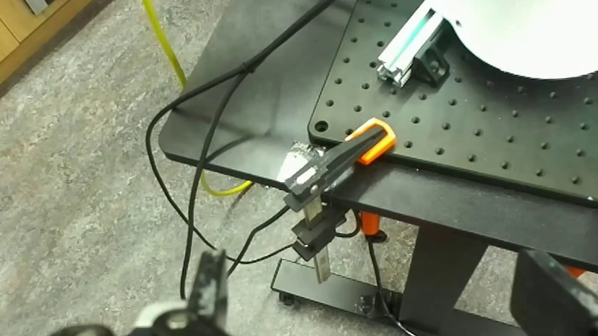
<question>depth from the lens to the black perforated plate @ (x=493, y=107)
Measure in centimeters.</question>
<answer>Around 47 cm.</answer>
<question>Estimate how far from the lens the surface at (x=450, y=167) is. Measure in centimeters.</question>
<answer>Around 44 cm.</answer>
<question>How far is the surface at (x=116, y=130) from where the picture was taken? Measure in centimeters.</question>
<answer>Around 155 cm.</answer>
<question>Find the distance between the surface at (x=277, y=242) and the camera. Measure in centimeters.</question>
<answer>Around 129 cm.</answer>
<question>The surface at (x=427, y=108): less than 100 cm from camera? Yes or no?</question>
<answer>Yes.</answer>
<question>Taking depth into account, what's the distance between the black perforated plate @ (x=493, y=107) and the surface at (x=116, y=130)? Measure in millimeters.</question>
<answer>Around 1292 mm.</answer>
